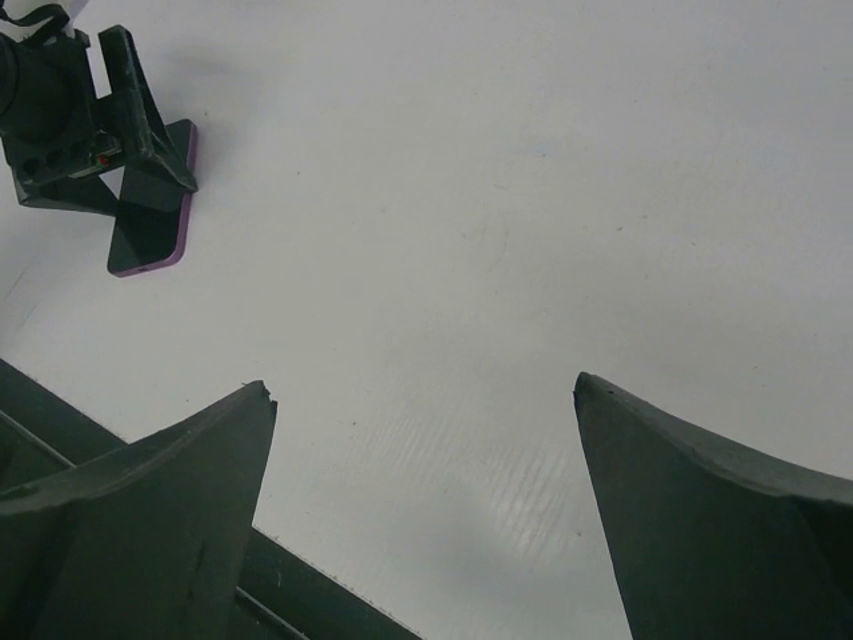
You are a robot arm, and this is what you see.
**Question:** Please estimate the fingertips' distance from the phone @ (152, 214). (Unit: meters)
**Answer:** 0.382

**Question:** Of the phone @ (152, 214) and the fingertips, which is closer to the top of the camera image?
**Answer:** the phone @ (152, 214)

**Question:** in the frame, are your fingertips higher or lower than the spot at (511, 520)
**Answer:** higher

